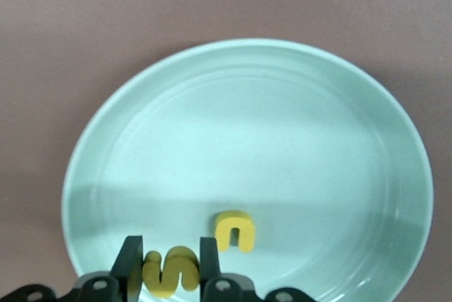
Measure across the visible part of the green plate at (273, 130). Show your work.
True size ≈ 18.6 cm
Opposite edges: (79, 138), (431, 205)
Apparent size = sqrt((431 - 79)^2 + (205 - 138)^2) = 358 px
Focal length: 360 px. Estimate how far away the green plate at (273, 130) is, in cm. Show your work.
Depth = focal length * true size / apparent size = 360 * 18.6 / 358 = 18.7 cm
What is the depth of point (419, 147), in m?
0.179
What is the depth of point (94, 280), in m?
0.120
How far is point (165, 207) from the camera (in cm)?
21.4
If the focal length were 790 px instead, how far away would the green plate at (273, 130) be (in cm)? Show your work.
Depth = focal length * true size / apparent size = 790 * 18.6 / 358 = 41.0 cm
